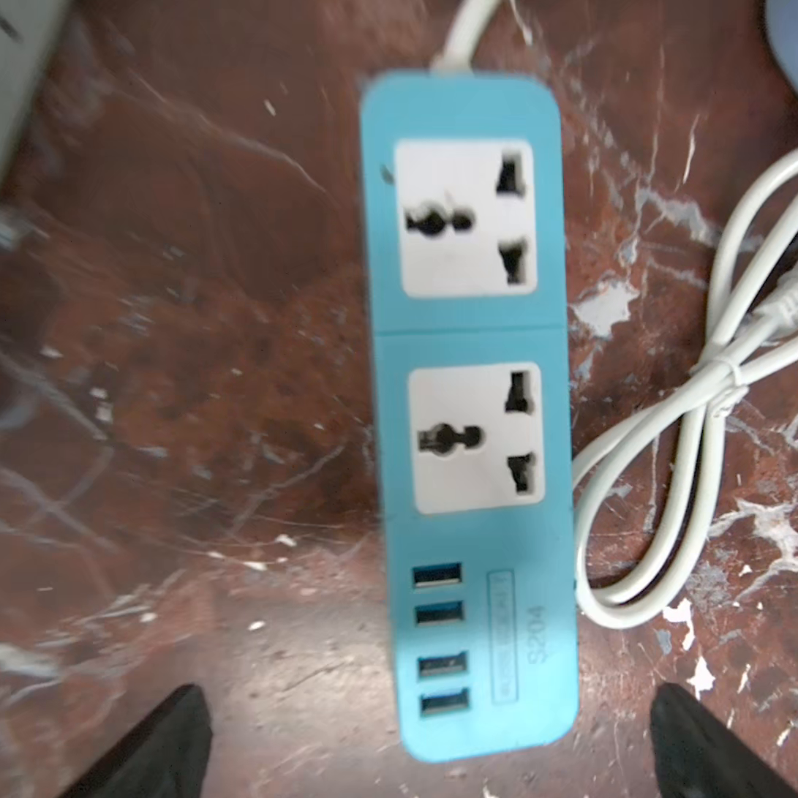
Is the breadth of the blue power strip at pixel (483, 616) smaller than 2.5 centimetres?
Options: No | Yes
-> No
What distance is the blue power strip at pixel (483, 616) from the camera at?
Options: 12.7 centimetres | 7.9 centimetres | 4.9 centimetres | 3.1 centimetres
-> 12.7 centimetres
